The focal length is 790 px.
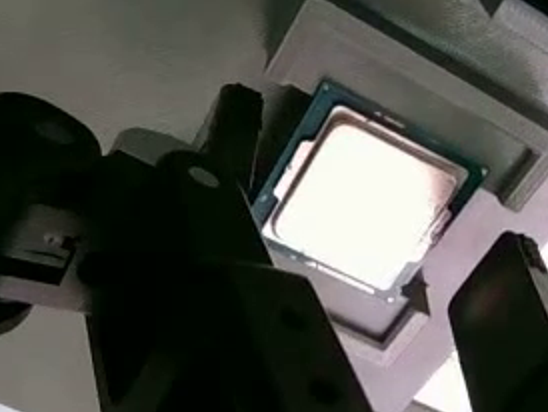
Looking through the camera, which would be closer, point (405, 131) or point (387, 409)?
point (405, 131)

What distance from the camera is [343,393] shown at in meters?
0.080

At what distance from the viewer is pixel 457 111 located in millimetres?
149

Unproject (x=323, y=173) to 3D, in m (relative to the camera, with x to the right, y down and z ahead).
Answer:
(0.010, -0.006, 0.154)

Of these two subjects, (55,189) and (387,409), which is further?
(387,409)

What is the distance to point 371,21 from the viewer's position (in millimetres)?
145

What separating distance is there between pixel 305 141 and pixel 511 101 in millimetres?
41

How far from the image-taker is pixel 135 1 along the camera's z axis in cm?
15.3

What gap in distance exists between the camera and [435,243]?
0.530 ft

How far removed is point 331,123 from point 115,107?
0.150ft

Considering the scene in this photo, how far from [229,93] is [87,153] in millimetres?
37

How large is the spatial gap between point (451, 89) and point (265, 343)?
8.2 cm

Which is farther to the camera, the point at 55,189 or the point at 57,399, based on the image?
the point at 57,399

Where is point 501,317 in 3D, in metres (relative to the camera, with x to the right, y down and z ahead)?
(0.041, 0.020, 0.139)

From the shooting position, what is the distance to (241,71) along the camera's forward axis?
0.520 feet

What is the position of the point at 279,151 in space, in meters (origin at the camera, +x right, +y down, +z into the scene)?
(0.001, -0.011, 0.163)

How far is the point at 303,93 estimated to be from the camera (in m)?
0.158

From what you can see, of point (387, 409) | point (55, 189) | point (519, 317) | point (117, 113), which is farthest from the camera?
point (387, 409)

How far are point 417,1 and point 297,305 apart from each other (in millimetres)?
81

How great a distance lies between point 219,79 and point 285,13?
0.019 m

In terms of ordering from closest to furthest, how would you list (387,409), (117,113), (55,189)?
(55,189) < (117,113) < (387,409)

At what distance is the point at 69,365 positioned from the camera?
19.9 cm

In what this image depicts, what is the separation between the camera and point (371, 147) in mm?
151
